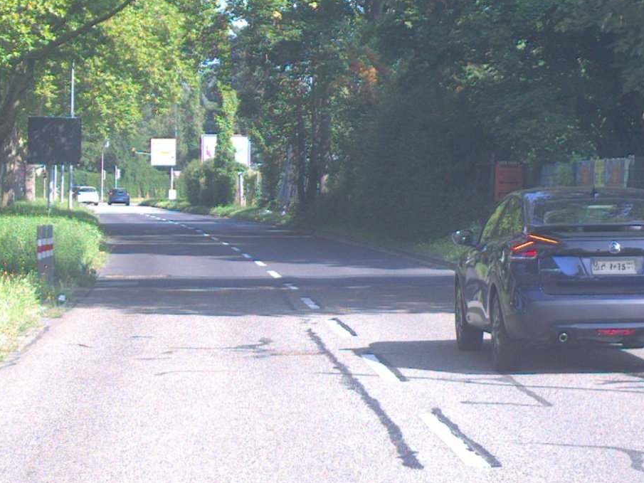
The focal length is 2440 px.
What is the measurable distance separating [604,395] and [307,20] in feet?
185

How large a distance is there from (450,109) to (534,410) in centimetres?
4054

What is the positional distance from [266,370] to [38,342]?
10.7ft

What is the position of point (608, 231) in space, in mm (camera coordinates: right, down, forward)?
(2249, -76, 19156)

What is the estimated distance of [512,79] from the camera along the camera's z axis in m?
54.7

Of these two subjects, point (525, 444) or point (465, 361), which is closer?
point (525, 444)

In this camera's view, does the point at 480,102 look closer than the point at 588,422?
No

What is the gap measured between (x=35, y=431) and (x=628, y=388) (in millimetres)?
5212

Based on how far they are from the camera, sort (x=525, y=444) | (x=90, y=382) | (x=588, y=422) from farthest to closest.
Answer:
(x=90, y=382)
(x=588, y=422)
(x=525, y=444)

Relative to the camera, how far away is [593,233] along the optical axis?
19275 mm

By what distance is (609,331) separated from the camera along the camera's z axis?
19.0 meters

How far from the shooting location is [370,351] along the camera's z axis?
22.9 meters

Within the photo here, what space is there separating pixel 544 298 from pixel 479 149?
120ft

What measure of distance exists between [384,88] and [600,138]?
15.7 m

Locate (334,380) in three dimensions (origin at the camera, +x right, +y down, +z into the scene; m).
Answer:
(0.10, 1.12, 19.77)

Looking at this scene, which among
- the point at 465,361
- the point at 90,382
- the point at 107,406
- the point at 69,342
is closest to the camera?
the point at 107,406

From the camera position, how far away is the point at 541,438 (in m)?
15.2

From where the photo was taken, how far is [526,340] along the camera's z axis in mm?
19794

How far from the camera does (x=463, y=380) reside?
19.6 metres

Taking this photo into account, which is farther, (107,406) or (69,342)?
(69,342)

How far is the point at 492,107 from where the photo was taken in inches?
2153

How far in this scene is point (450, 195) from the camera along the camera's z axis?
5647 centimetres

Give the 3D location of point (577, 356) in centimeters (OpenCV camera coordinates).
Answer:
(204, 91, 1955)
